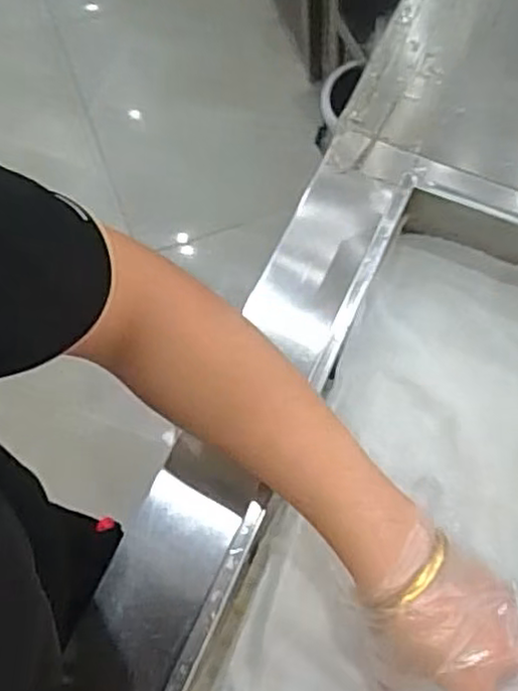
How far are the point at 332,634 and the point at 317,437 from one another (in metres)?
0.169

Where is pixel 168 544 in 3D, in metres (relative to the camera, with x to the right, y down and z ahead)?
(-0.060, 0.141, 0.488)

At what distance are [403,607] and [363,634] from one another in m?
0.126

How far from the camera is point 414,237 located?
0.571 metres

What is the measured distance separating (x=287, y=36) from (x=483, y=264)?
1544 mm

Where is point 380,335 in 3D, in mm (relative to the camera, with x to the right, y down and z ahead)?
(99, -7, 528)

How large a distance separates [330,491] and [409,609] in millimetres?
71

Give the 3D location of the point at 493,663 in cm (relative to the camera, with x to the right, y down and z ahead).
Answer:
(12.7, 17.2, 34.3)

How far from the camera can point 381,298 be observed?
537 mm

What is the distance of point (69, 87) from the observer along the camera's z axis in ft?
7.338

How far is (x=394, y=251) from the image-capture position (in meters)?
0.567

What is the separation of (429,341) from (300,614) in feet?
0.748

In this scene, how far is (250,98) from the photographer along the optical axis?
201.8cm

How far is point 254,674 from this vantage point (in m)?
0.439

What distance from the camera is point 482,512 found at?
1.547 feet

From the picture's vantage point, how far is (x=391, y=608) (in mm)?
328

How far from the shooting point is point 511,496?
0.474 meters
